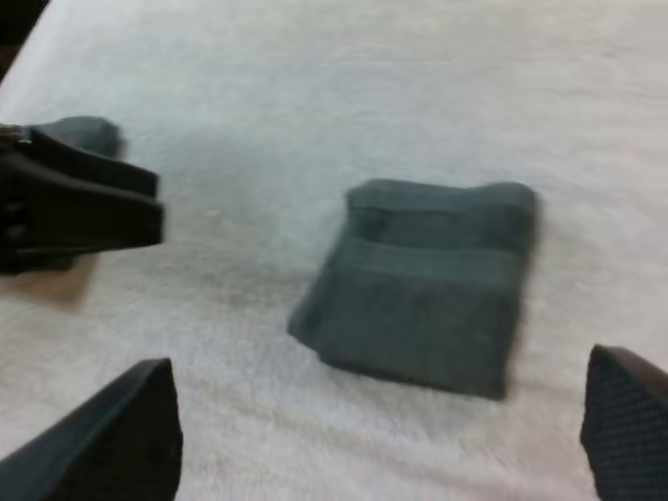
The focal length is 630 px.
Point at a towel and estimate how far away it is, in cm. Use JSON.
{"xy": [428, 287], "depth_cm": 44.6}
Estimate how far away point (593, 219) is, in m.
0.426
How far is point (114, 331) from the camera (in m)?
0.529
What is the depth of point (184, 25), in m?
0.650
